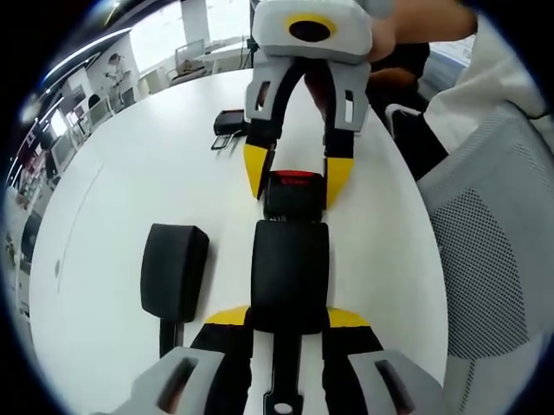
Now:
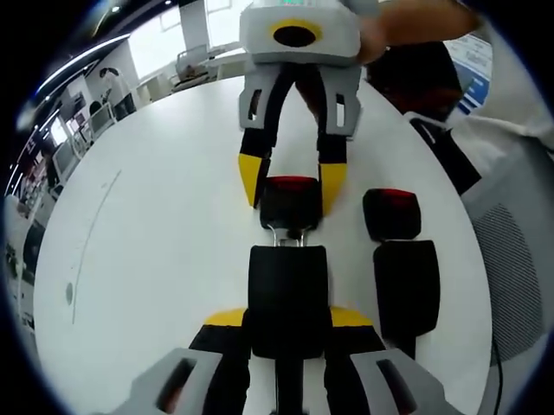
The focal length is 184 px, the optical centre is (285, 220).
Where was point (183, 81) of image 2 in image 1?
[180, 75]
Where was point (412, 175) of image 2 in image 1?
hidden
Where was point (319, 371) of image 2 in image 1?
hidden
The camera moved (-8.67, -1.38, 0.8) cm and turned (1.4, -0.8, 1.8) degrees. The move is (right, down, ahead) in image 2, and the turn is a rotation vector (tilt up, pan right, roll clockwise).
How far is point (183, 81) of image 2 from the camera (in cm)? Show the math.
Same point in image 1: (180, 75)
Lens distortion: too large to triangulate
Depth ≈ 159.4 cm
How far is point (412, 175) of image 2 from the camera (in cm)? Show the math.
Same point in image 1: hidden, so can't triangulate
Depth ≈ 19.5 cm
